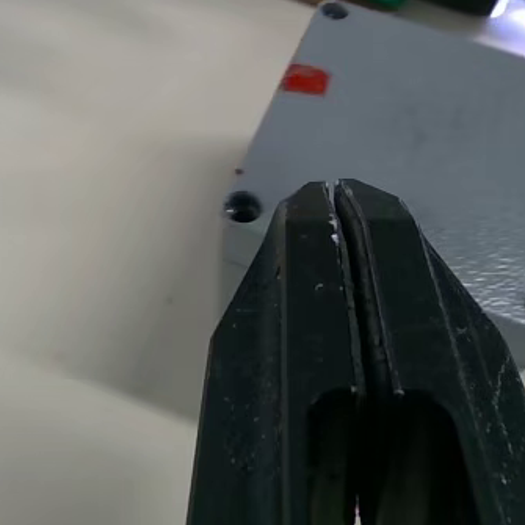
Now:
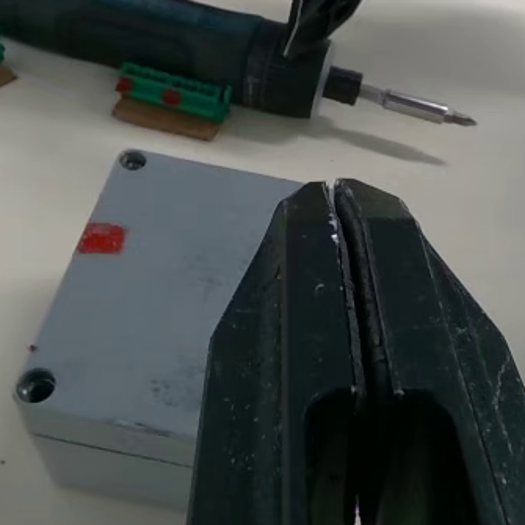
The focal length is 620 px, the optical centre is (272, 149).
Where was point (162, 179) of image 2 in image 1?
[364, 32]
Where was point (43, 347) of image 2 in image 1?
[248, 171]
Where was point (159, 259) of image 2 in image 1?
[363, 108]
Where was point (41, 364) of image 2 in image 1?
[246, 188]
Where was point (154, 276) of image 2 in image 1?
[358, 123]
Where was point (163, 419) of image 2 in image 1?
hidden
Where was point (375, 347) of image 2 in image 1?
on the gripper
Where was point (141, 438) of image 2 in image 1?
hidden
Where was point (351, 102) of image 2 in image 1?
out of view
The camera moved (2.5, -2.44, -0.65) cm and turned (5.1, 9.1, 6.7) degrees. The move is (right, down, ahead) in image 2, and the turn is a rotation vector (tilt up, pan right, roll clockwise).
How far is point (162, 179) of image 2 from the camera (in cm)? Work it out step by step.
Match in image 1: (364, 32)
Lens distortion: small
Corrected for the turn = (364, 32) rotated by (-5.1, -9.1, -6.7) degrees = (254, 85)
Parallax in y = 85 - 179 = -94 px
Pixels from centre = 85 - 149 = -64 px
Depth = (focal length * move down - pixels from centre * move ahead) / parallax = (620 * (-2.44) - (-64) * (-0.65)) / (-94) = (-1512.8 - 41.6) / (-94) = -1554.4 / (-94) = 16.5 cm
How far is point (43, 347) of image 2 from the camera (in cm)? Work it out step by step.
Match in image 1: (248, 171)
Lens distortion: small
Corrected for the turn = (248, 171) rotated by (-5.1, -9.1, -6.7) degrees = (154, 236)
Parallax in x = 154 - 43 = 111 px
Pixels from centre = 154 - 272 = -118 px
Depth = (focal length * move right - pixels from centre * move ahead) / parallax = (620 * 2.5 - (-118) * (-0.65)) / 111 = (1550 - 76.7) / 111 = 1473.3 / 111 = 13.3 cm
